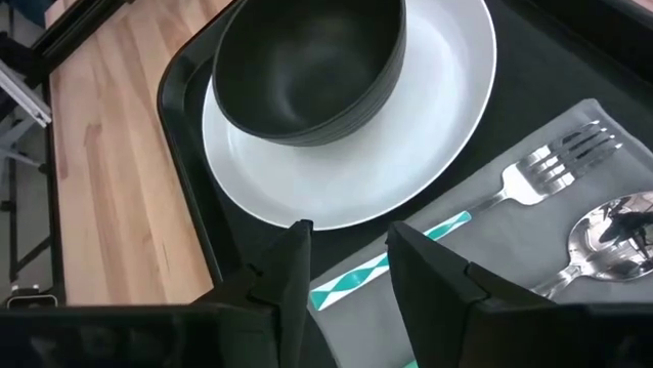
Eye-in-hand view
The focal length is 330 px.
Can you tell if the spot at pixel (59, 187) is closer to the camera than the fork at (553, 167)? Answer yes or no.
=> No
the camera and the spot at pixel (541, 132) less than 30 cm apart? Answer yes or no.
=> Yes
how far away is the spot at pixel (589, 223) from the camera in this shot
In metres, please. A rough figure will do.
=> About 0.20 m
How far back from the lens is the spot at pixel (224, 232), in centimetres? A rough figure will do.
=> About 31 cm
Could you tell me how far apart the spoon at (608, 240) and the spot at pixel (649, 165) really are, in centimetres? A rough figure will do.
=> About 5 cm
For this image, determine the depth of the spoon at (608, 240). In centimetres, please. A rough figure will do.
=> About 19 cm
